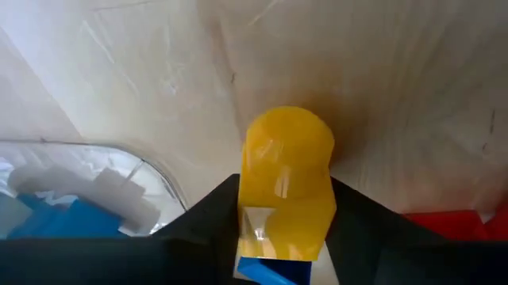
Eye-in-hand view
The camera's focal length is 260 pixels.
Operator: Depth estimate for the yellow block at column 286, row 199, please.
Robot: 3.1 inches
Operator: Give your best guess for how wide the yellow block at column 286, row 199 is.
Robot: 1.1 inches
